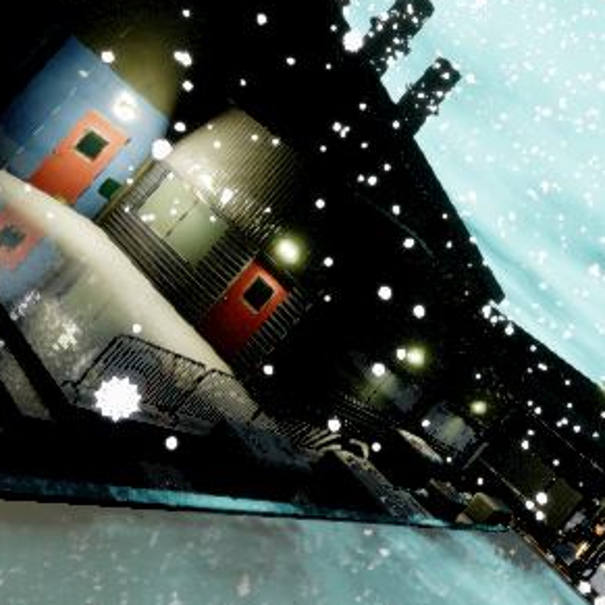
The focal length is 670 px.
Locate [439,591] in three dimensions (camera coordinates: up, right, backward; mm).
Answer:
(-1438, 702, -3339)

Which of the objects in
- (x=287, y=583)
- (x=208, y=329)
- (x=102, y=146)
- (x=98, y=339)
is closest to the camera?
(x=287, y=583)

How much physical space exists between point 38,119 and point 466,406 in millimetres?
16823

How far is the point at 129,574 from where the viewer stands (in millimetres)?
1682

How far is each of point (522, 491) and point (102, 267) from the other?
116ft

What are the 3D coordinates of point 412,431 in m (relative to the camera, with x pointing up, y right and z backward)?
(-4.13, 3.66, -21.41)

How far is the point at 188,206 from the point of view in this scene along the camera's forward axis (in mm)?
18153

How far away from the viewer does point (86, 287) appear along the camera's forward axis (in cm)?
1317

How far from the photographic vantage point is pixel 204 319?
16648 mm

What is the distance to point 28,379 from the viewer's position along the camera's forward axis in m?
8.88

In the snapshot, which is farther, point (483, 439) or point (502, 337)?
point (502, 337)

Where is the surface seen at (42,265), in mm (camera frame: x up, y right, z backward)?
(698, -4540, -12447)

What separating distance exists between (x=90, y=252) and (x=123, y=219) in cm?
323

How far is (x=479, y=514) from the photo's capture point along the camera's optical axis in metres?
25.4

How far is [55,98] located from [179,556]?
16224 mm

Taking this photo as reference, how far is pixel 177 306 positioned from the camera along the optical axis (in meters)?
17.0

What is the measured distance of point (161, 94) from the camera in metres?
18.1

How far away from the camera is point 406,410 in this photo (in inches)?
825

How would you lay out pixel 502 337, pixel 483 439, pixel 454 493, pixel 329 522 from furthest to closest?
1. pixel 502 337
2. pixel 483 439
3. pixel 454 493
4. pixel 329 522

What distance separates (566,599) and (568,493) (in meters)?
39.5

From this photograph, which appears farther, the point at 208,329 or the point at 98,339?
the point at 208,329

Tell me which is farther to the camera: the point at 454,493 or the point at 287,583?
the point at 454,493

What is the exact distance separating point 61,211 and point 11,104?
286 cm
